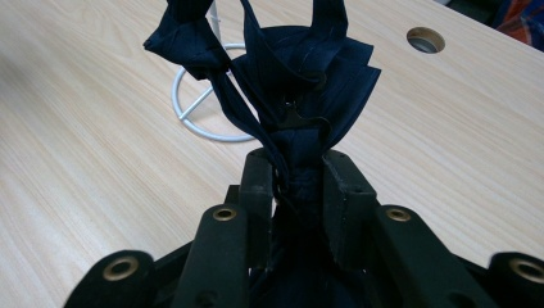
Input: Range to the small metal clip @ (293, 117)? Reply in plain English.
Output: Roughly 3.7 in.
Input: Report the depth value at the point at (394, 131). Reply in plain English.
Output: I'd say 11.6 in.
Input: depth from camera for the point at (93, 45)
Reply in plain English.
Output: The depth is 13.4 in.
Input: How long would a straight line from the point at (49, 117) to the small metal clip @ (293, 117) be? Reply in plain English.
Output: I'd say 12.3 in.
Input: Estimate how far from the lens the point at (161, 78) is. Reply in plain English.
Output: Roughly 12.5 in.
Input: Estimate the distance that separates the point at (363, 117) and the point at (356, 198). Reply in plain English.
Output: It's about 9.7 in.
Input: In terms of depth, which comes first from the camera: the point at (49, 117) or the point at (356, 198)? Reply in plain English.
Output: It looks like the point at (356, 198) is nearer.
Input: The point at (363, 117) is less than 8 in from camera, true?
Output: nope
